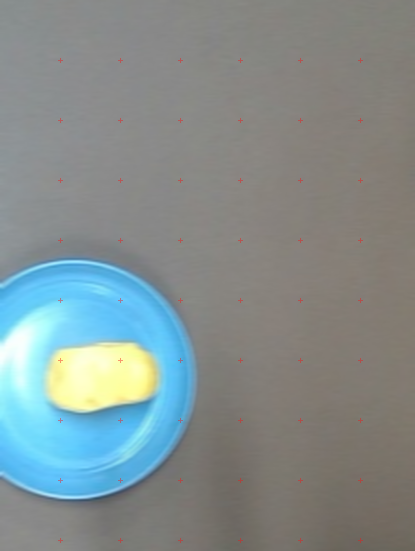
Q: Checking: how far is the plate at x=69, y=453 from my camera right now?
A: I'd say 568 millimeters.
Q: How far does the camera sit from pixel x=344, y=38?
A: Close to 699 millimeters.
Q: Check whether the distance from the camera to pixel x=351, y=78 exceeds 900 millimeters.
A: No.
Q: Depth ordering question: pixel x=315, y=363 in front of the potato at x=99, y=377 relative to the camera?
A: No.
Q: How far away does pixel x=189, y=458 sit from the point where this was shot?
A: Its depth is about 601 millimeters.
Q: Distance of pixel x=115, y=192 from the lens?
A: Approximately 615 millimeters.
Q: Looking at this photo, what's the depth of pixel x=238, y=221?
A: Roughly 643 millimeters.
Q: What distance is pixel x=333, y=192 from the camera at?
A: The camera is 675 millimeters from pixel x=333, y=192.
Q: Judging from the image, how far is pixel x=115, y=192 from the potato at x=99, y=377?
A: Close to 169 millimeters.
